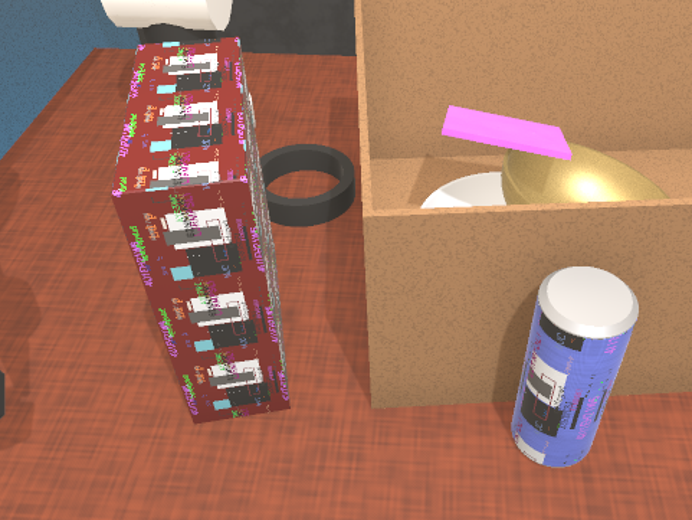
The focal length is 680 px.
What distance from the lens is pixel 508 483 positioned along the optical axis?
421mm

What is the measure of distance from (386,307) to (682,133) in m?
0.436

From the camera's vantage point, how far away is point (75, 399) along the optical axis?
1.609ft

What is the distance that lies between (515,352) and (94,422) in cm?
28.6

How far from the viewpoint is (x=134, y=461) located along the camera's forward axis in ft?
1.479

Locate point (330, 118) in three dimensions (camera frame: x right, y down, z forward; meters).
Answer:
(-0.016, -0.153, 0.748)

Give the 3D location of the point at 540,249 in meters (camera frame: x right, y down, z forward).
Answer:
(0.108, -0.006, 0.370)

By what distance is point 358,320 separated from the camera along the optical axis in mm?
530

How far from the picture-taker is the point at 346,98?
0.778m

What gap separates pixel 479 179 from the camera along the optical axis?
59.9 centimetres

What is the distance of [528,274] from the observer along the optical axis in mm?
382

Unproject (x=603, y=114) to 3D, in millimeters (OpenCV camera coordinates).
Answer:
(250, -141, 647)

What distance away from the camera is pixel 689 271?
15.03 inches

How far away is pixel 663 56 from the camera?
0.606 m

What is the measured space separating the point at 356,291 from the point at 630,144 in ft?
1.097
